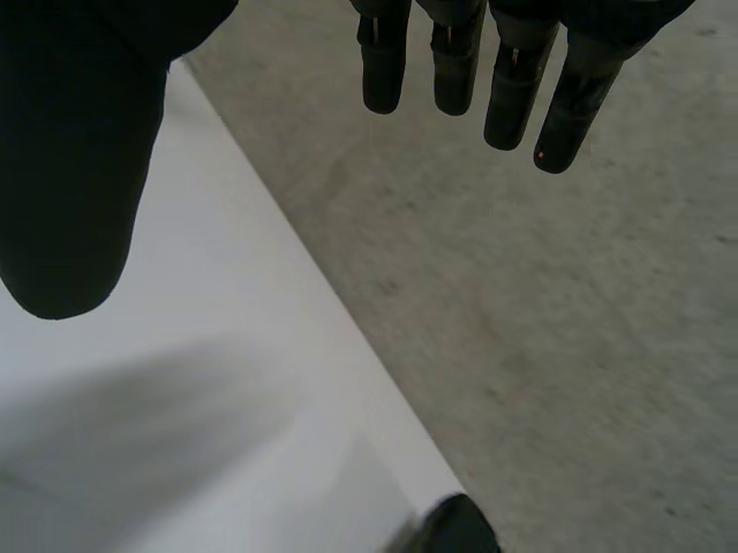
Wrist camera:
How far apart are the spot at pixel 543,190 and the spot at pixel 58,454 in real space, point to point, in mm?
574

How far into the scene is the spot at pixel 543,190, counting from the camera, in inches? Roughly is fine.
23

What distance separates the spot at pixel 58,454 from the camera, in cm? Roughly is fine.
22

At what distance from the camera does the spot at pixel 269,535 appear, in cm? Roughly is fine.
29

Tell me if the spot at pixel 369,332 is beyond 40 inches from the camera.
no

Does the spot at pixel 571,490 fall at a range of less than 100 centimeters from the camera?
yes

